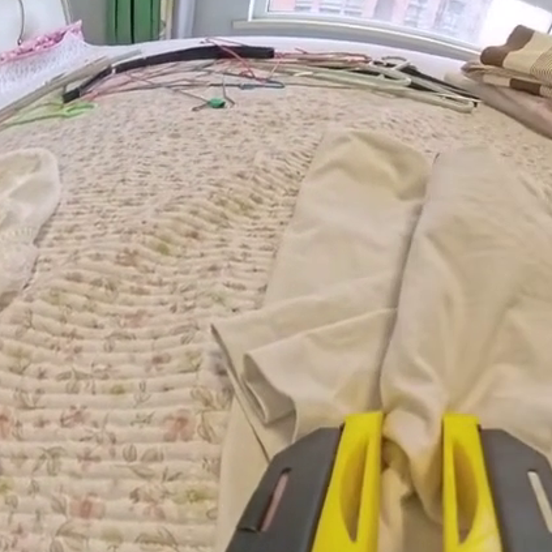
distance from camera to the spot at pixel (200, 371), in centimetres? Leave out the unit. 18.9
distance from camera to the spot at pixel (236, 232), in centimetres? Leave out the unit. 29.3
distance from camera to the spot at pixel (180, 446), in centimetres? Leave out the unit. 15.7
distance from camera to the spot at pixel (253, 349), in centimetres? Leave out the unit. 18.1
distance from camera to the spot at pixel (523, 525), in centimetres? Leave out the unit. 5.2
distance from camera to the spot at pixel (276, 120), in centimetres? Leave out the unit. 52.7
